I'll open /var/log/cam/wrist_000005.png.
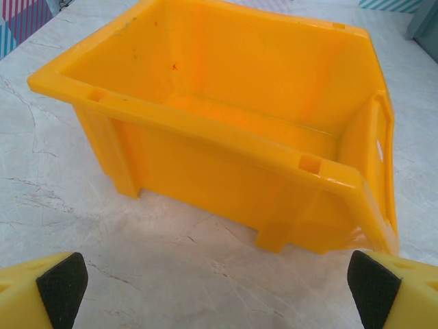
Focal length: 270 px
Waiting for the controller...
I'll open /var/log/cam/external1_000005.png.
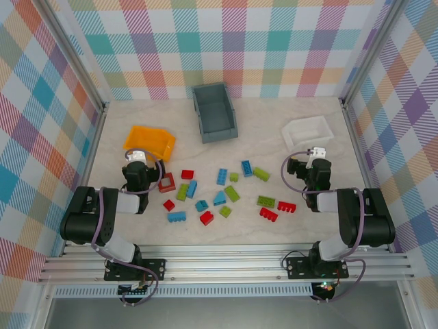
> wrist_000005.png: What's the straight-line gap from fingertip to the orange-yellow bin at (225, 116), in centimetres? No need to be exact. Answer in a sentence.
The orange-yellow bin at (225, 116) lies roughly 14 centimeters from the fingertips.
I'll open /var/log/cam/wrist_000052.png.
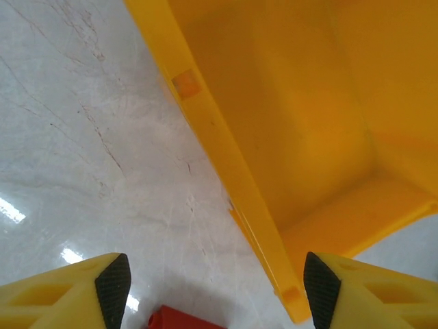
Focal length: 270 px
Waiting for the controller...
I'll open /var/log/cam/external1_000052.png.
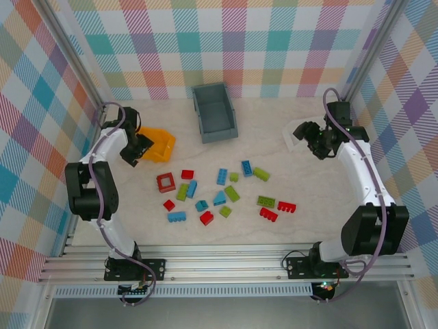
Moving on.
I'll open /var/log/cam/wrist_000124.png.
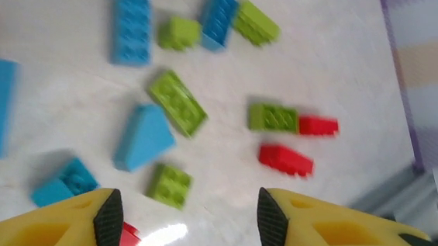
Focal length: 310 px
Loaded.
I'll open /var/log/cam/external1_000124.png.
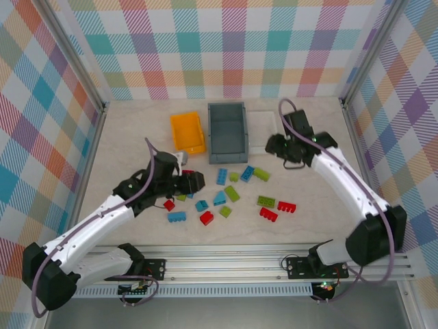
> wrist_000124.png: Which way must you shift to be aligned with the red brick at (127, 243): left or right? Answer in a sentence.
Relative to the end effector, the red brick at (127, 243) falls on the left.
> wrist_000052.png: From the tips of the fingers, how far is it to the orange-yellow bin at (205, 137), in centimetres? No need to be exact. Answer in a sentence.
From the end effector fingertips to the orange-yellow bin at (205, 137) it is 5 centimeters.
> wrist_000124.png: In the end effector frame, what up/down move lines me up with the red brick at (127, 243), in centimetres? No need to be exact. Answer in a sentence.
For the arm to point straight at the red brick at (127, 243), its up/down shift in the gripper's own frame is 13 centimeters down.
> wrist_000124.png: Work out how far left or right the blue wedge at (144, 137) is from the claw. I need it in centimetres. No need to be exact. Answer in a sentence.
Measured sideways from the fingers, the position of the blue wedge at (144, 137) is 4 centimeters to the left.
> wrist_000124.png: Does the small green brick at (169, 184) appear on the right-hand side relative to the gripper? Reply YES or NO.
NO
